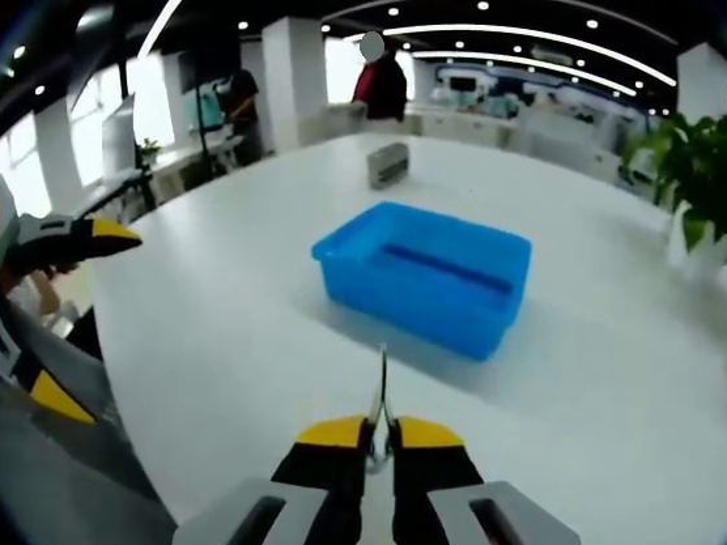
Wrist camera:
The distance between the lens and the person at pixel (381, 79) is 61 inches.
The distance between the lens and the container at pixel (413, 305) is 8 inches.
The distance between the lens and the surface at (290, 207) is 18 inches.
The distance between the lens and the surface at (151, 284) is 12 inches.
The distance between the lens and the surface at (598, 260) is 11 inches.
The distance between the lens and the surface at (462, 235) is 11 inches.
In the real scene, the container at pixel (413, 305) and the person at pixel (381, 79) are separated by 75 inches, point to point.
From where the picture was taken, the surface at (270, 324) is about 9 inches away.
